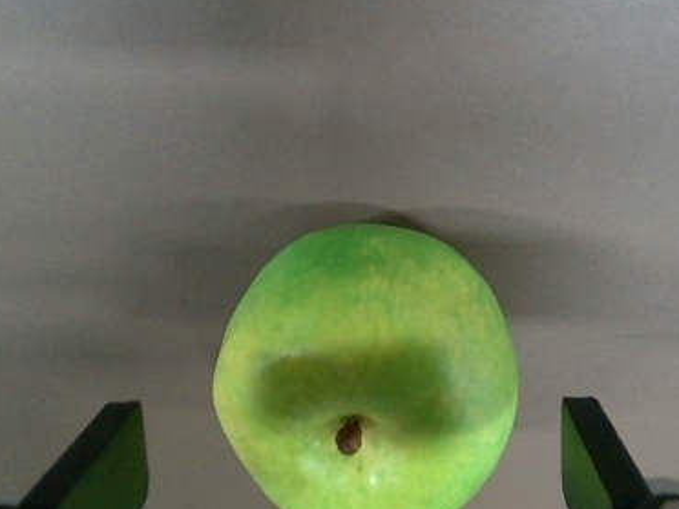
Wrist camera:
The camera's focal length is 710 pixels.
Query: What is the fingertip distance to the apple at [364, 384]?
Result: The fingertips are 7 mm from the apple at [364, 384].
